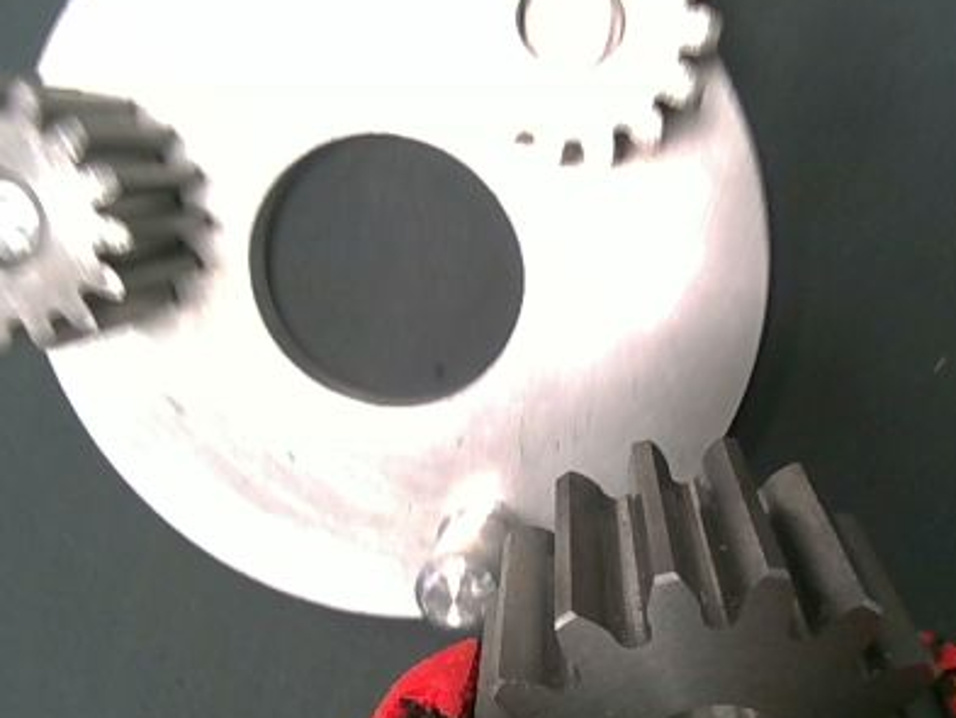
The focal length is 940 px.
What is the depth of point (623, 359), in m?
0.172
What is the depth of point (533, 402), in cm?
17.6
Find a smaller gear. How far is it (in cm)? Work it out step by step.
Position in the image: (45, 215)
Edges: (7, 346), (51, 89)
Span in pixels = sqrt((51 - 7)^2 + (346 - 89)^2) = 261 px
Actual span ≈ 4.0 cm
Distance = focal length * actual span / span in pixels = 940 * 4.0 / 261 = 14.4 cm
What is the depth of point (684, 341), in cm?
17.1
